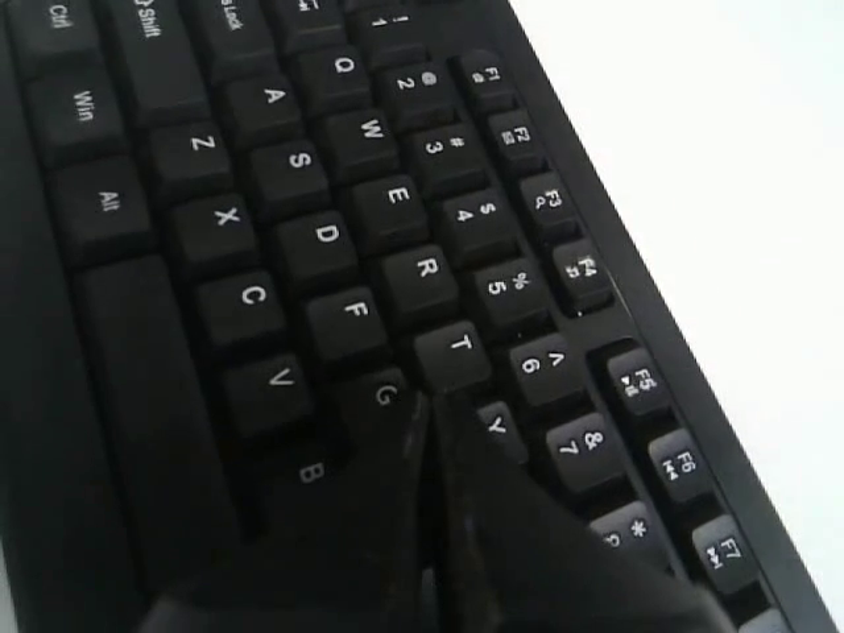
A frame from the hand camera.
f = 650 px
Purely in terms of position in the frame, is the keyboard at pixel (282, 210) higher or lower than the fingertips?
In the frame, the keyboard at pixel (282, 210) appears higher than the fingertips.
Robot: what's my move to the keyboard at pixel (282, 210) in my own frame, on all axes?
In the tool frame, the keyboard is offset from the fingertips by 0.032 metres to the left, 0.040 metres up and 0.040 metres forward.
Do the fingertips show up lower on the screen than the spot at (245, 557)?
No.
